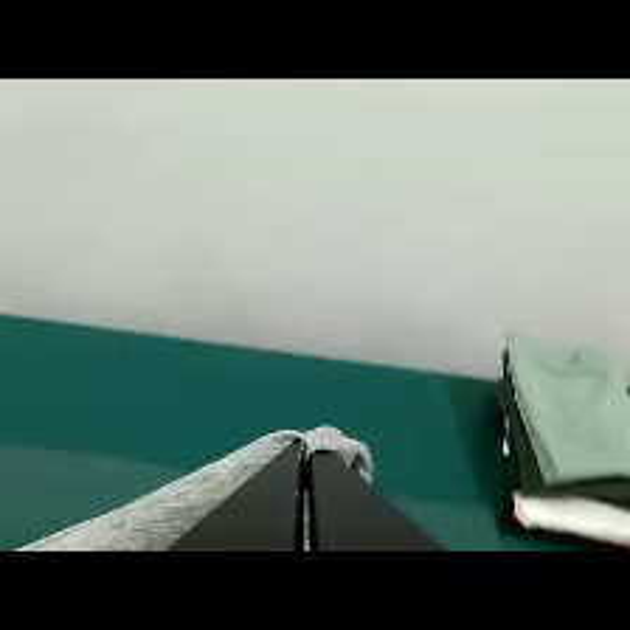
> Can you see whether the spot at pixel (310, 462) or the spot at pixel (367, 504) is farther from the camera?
spot at pixel (310, 462)
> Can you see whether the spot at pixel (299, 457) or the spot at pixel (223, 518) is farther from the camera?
spot at pixel (299, 457)
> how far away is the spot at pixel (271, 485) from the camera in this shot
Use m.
0.129
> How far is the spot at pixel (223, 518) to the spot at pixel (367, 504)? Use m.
0.027
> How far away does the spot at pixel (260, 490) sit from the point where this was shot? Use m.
0.127
